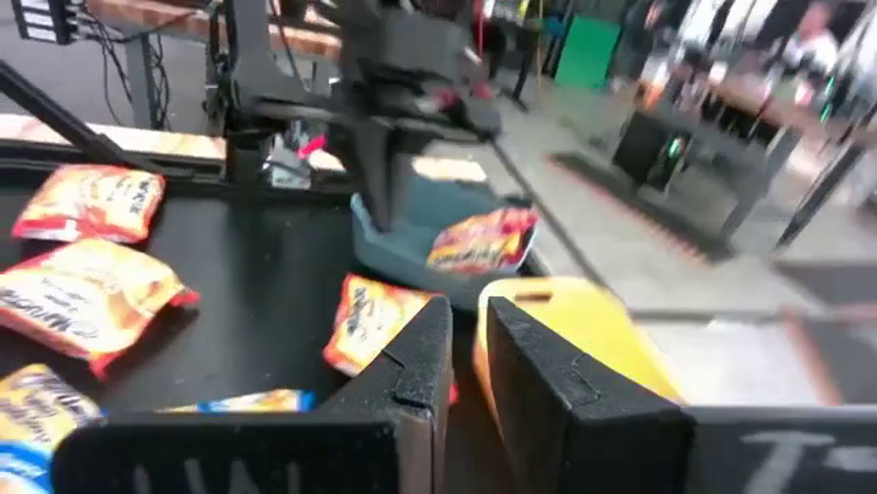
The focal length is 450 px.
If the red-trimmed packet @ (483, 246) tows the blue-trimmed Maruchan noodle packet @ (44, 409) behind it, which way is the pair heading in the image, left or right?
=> right
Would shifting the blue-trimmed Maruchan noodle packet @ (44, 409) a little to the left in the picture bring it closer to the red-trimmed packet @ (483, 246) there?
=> no
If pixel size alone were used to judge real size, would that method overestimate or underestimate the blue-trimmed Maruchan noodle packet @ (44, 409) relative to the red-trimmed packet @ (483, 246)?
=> overestimate
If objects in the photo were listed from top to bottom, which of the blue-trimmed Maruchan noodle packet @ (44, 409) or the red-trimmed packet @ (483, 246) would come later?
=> the blue-trimmed Maruchan noodle packet
